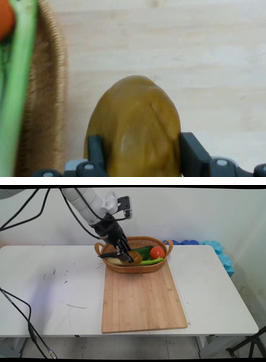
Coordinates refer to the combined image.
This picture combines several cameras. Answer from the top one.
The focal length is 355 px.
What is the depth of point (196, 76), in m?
0.392
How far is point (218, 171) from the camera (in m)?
0.142
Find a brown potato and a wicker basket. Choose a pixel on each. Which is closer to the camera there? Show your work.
Brown potato: pixel (139, 139), depth ≈ 17.8 cm
Wicker basket: pixel (44, 89), depth ≈ 38.7 cm
Compare the depths: 17.8 < 38.7
Answer: brown potato
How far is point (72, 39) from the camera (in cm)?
41.0
